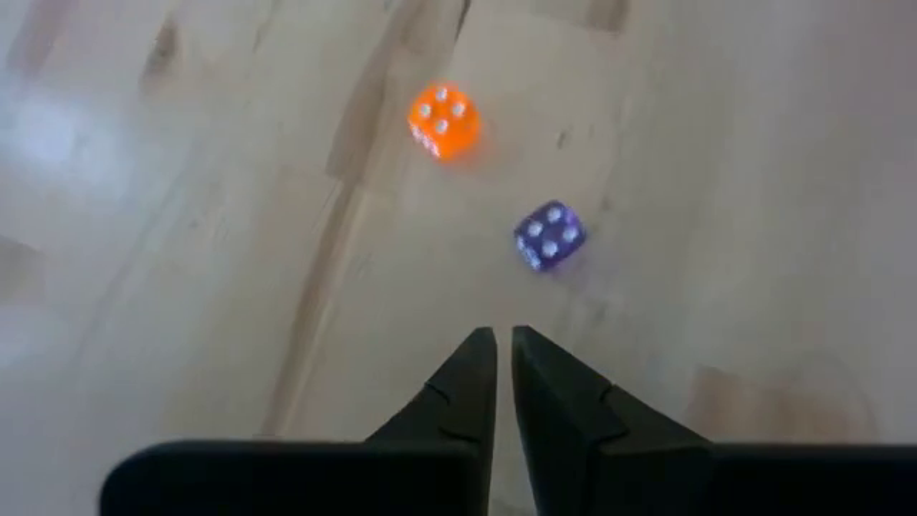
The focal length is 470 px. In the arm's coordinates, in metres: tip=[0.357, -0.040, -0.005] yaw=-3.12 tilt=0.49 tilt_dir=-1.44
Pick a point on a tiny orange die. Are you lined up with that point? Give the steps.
Tiny orange die: pixel (442, 121)
Spot straight below the gripper: (504, 341)
Offset right in the image ≈ -0.015 m
Offset up in the image ≈ 0.054 m
Image right, in the arm's axes = (cos(yaw), sin(yaw)) = (cos(-3.12), sin(-3.12)) = (-1.000, -0.022)
Image up, in the arm's axes = (-sin(yaw), cos(yaw)) = (0.022, -1.000)
Move = offset right · image right + offset up · image up = -0.015 · (-1.000, -0.022) + 0.054 · (0.022, -1.000) = (0.016, -0.054) m
Goal = tip + move = (0.357, -0.040) + (0.016, -0.054) = (0.373, -0.094) m
Distance to move = √(0.016² + (-0.054)²) = 0.056 m
Lined up (within 0.02 m)? 0.056 ≥ 0.02, so no
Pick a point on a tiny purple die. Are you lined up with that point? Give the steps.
Tiny purple die: pixel (548, 237)
Spot straight below the gripper: (504, 341)
Offset right in the image ≈ 0.011 m
Offset up in the image ≈ 0.025 m
Image right, in the arm's axes = (cos(yaw), sin(yaw)) = (cos(-3.12), sin(-3.12)) = (-1.000, -0.022)
Image up, in the arm's axes = (-sin(yaw), cos(yaw)) = (0.022, -1.000)
Move = offset right · image right + offset up · image up = 0.011 · (-1.000, -0.022) + 0.025 · (0.022, -1.000) = (-0.010, -0.025) m
Goal = tip + move = (0.357, -0.040) + (-0.010, -0.025) = (0.347, -0.065) m
Distance to move = √((-0.010)² + (-0.025)²) = 0.027 m
Lined up (within 0.02 m)? 0.027 ≥ 0.02, so no
